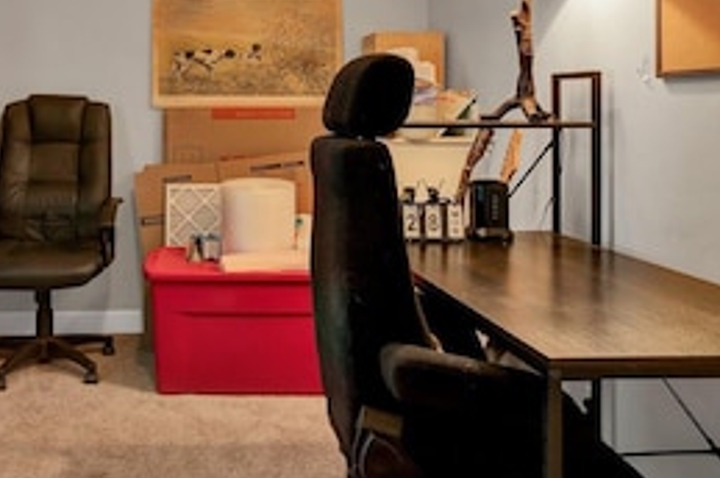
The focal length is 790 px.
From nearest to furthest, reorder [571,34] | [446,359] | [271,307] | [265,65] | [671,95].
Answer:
[446,359] < [671,95] < [571,34] < [271,307] < [265,65]

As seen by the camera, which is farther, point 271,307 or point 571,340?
point 271,307

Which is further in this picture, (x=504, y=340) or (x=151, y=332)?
(x=151, y=332)

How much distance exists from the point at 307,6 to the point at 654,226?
2.25 metres

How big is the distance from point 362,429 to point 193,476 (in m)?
1.34

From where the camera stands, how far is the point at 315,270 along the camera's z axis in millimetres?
1667

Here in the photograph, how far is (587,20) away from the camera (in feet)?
8.63

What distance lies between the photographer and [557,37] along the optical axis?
283cm

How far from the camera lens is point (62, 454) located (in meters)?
2.74

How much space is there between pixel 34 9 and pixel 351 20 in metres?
1.66

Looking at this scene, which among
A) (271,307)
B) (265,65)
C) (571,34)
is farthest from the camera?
(265,65)

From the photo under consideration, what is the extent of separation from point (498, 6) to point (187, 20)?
5.09ft

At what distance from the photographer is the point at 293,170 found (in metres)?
3.92

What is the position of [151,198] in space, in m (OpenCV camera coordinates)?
(-1.04, -0.20, 3.83)

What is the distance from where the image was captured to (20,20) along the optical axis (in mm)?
3695

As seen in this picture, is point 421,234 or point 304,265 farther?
point 304,265

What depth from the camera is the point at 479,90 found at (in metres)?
3.56

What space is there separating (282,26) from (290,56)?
17cm

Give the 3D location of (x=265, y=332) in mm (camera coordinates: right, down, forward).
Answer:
(-410, 369, 3360)

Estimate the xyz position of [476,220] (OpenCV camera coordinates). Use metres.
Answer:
(0.33, -0.07, 2.57)

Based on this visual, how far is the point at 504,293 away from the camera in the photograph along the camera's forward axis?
1.93 metres

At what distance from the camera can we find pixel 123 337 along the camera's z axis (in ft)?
13.2

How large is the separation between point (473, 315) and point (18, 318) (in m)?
2.92
